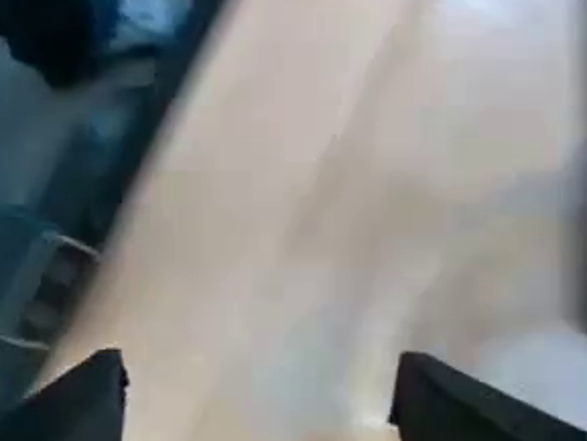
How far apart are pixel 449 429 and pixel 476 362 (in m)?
0.148

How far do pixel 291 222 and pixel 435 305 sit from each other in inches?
2.30

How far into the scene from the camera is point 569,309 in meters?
0.229

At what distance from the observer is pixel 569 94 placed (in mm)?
240

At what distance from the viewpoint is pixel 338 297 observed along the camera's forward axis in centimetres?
23.7

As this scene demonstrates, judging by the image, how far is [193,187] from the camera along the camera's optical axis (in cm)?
24.7

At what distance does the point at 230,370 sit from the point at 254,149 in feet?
0.270

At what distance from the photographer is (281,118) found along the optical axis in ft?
0.816

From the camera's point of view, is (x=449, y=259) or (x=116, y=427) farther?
(x=449, y=259)

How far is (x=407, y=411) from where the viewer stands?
4.05 inches

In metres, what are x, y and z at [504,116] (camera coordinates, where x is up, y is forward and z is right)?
(0.035, 0.241, 0.072)

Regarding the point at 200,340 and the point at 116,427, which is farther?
the point at 200,340

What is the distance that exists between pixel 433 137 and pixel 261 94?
64mm

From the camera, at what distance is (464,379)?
0.315ft

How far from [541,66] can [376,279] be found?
92 millimetres

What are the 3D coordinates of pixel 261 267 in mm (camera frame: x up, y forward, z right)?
(-17, 241, -12)

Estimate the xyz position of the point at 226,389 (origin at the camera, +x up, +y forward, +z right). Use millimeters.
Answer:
(-62, 235, -25)

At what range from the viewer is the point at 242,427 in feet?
0.762

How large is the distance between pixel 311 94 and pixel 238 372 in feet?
0.346

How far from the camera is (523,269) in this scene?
9.16 inches

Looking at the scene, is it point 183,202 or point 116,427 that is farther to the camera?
point 183,202
